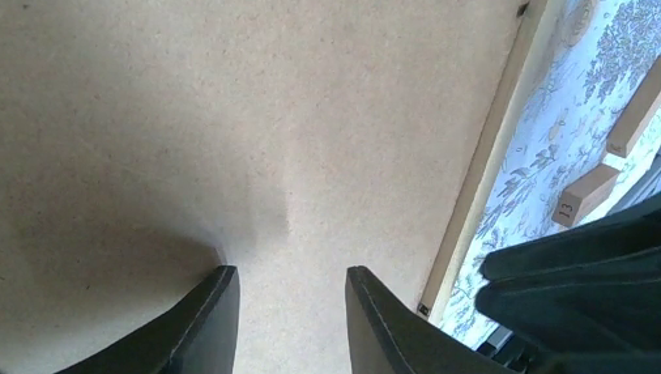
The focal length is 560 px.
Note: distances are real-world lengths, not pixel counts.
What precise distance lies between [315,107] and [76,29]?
0.067m

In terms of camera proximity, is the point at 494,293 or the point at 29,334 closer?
the point at 29,334

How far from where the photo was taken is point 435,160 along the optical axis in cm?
20.9

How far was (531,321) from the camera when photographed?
9.60 inches

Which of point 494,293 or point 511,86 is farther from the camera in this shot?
point 494,293

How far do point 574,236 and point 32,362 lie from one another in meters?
0.232

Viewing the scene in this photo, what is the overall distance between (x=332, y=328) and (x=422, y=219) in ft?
0.182

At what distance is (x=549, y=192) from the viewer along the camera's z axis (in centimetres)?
37.1

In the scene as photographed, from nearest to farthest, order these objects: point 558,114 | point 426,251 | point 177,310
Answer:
point 177,310, point 426,251, point 558,114

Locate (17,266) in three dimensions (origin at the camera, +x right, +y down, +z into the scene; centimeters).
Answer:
(-5.9, 1.5, 10.1)

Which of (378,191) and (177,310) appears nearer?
(177,310)

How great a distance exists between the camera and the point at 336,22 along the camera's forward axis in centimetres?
13.7

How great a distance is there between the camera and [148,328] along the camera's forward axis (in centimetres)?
9.5

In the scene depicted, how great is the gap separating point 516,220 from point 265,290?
22.3cm

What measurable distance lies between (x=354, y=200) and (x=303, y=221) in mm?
22

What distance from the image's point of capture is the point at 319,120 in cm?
14.9

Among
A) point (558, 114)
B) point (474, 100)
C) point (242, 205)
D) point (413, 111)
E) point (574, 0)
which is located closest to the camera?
point (242, 205)

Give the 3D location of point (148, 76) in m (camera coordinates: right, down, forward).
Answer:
(-0.034, -0.021, 0.104)

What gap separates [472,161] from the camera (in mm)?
237

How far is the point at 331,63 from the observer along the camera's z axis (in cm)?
14.2

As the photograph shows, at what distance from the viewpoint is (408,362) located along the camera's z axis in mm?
81

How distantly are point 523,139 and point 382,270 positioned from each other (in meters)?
0.124

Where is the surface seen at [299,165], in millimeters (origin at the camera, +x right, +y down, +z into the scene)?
(-8, -6, 151)
